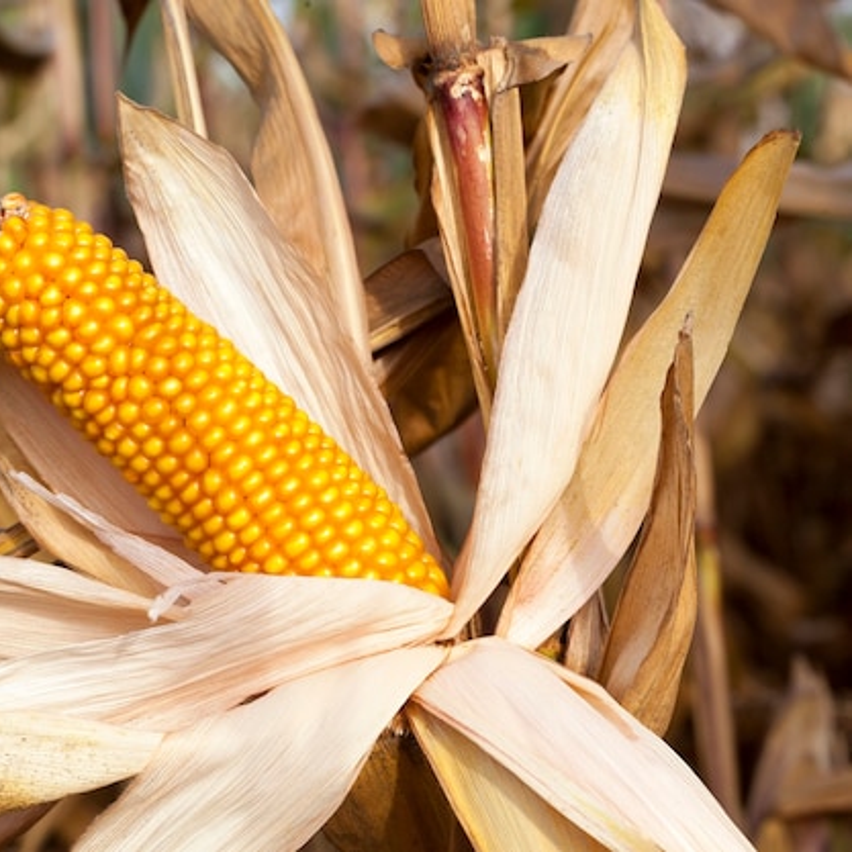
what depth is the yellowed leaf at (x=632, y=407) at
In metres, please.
About 0.579 m.

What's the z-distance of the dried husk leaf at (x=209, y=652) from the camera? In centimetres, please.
Its depth is about 55.1 cm.

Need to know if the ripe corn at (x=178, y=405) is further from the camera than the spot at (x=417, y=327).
no

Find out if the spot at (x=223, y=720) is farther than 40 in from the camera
no

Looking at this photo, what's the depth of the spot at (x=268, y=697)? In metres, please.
0.553 m from the camera.

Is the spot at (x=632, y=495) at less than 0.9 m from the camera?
yes

